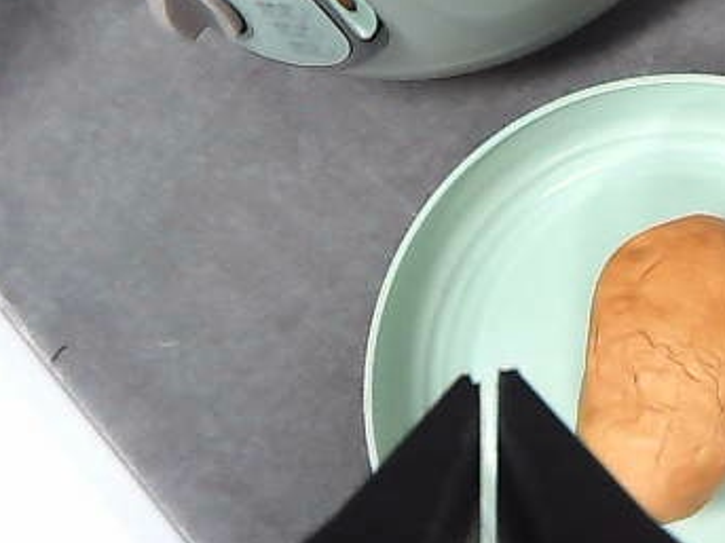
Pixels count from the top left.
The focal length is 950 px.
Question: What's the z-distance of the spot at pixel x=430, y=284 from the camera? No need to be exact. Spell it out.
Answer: Thirty-four centimetres.

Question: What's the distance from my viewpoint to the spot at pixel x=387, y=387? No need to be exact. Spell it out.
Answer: Thirty-three centimetres.

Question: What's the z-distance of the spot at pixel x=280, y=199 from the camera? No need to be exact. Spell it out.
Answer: Forty centimetres.

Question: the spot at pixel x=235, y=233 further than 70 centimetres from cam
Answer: Nope.

